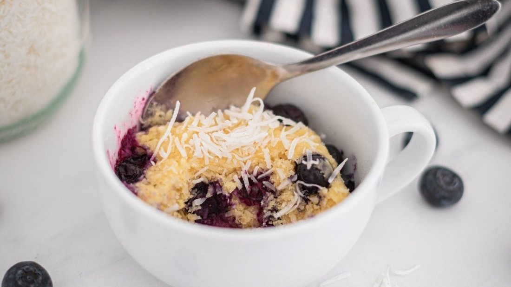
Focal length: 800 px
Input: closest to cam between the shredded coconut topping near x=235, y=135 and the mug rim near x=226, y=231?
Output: mug rim
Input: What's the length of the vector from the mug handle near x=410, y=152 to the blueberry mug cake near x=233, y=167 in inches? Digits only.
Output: 2.6
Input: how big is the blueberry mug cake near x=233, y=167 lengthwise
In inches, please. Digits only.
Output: 3.2
